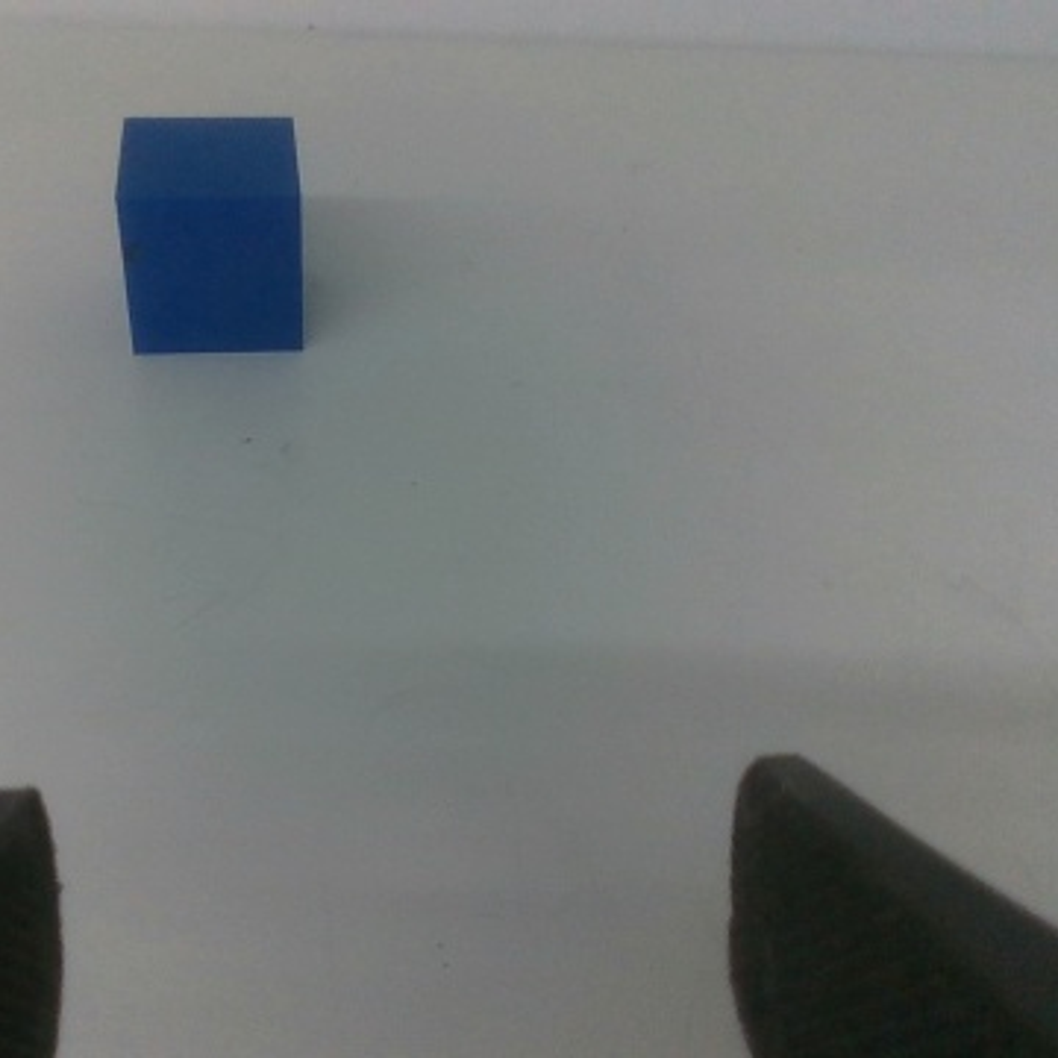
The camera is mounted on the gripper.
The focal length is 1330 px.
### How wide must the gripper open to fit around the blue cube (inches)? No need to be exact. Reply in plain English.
About 2 inches, judging by the image.

